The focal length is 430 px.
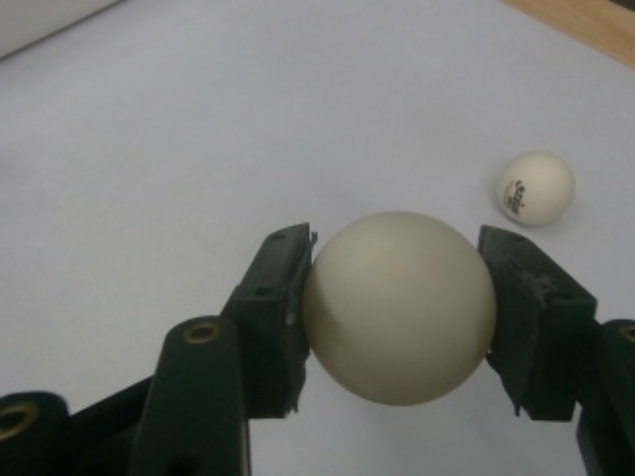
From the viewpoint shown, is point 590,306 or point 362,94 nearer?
point 590,306

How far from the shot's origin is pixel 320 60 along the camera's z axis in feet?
1.052

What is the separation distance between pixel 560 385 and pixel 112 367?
8.39 inches

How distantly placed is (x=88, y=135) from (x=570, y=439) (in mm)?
333

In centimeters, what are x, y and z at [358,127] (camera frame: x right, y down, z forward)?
(2.8, -7.3, 28.6)

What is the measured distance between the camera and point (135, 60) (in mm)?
335

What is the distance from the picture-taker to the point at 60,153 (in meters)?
0.294

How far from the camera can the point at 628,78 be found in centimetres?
29.1

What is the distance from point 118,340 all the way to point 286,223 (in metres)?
0.108

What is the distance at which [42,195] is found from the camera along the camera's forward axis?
0.915ft

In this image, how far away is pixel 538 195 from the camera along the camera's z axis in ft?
0.699

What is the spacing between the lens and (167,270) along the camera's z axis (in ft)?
0.809

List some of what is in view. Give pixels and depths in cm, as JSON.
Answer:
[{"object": "cream ball", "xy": [397, 306], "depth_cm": 6.7}]

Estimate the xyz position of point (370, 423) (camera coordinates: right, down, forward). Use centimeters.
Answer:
(2.5, 8.7, 20.0)

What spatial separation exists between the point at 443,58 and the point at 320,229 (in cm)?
16.9

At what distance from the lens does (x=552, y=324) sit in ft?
0.218

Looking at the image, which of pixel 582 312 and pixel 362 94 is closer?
pixel 582 312

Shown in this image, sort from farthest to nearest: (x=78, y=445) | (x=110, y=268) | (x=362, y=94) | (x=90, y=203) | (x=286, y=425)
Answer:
(x=362, y=94) > (x=90, y=203) > (x=110, y=268) > (x=286, y=425) > (x=78, y=445)
